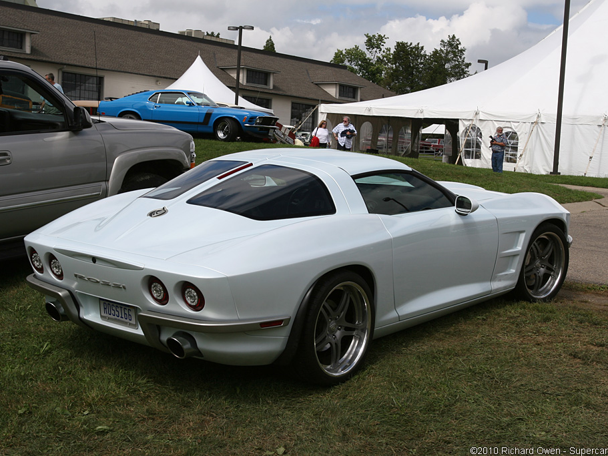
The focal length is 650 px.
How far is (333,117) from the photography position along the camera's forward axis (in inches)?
1167

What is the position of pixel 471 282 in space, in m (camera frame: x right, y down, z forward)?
(1.26, 0.41, 4.92)

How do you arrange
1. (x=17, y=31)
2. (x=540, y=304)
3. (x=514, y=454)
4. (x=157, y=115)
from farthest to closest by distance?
(x=17, y=31) > (x=157, y=115) > (x=540, y=304) > (x=514, y=454)

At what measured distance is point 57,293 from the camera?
388 centimetres

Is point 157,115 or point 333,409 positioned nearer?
point 333,409

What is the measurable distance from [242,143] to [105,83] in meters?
24.8

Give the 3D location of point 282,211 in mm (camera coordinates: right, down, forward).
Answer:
(-130, -101, 3922)

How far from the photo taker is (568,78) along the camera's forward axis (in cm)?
2466

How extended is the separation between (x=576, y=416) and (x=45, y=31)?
39.8 m

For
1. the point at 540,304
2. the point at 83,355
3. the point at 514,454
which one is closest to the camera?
the point at 514,454

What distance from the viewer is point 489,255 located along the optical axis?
505cm

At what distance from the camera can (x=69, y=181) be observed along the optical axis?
6.09 metres

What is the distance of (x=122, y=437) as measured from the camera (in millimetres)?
3212

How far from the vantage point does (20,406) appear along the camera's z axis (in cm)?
349

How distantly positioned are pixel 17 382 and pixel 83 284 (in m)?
0.68

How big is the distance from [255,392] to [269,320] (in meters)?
0.57

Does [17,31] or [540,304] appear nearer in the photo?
[540,304]

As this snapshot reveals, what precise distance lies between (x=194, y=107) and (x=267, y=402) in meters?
15.6

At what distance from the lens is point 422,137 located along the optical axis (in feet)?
180

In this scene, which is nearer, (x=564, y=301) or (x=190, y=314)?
(x=190, y=314)

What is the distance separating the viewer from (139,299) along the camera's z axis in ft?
11.5

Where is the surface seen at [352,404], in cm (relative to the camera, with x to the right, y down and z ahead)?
(27, 99, 362)

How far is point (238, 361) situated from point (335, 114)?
87.3ft
